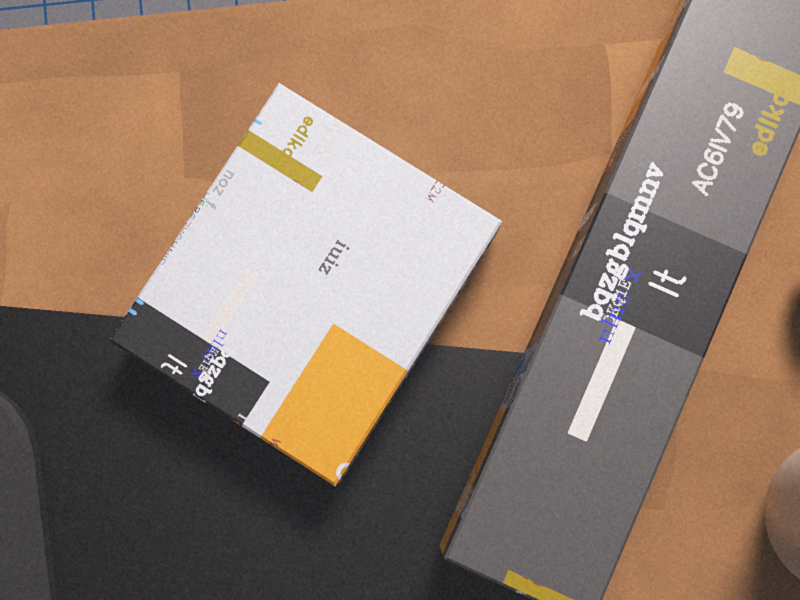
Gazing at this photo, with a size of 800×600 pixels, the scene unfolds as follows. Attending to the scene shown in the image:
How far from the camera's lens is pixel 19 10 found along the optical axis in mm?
986

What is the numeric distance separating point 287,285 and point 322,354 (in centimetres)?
2.2

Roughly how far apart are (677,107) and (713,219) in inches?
1.28

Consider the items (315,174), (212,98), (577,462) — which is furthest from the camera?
(212,98)

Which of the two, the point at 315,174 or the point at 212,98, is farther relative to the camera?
the point at 212,98

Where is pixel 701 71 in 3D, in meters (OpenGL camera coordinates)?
(0.083, 0.063, -0.321)

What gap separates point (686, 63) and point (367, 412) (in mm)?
130

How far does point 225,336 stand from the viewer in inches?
12.78

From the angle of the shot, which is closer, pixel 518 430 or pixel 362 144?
pixel 518 430

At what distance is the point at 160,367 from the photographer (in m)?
0.32

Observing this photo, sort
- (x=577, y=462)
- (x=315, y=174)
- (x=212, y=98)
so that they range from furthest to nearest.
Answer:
1. (x=212, y=98)
2. (x=315, y=174)
3. (x=577, y=462)

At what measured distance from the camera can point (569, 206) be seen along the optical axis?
1.175 ft

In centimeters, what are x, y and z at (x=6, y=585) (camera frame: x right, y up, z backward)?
(-11.3, -8.2, -33.4)

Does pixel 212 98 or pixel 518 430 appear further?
pixel 212 98

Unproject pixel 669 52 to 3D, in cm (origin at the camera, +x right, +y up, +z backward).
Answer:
(7.4, 6.8, -32.2)

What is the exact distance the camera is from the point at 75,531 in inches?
13.61

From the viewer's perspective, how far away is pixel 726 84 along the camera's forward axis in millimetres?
321

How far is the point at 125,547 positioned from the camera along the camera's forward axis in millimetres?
345

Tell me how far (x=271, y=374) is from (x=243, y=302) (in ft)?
0.07

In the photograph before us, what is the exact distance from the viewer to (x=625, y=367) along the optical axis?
1.024ft

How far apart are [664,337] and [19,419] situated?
186 mm

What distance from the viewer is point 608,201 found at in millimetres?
317
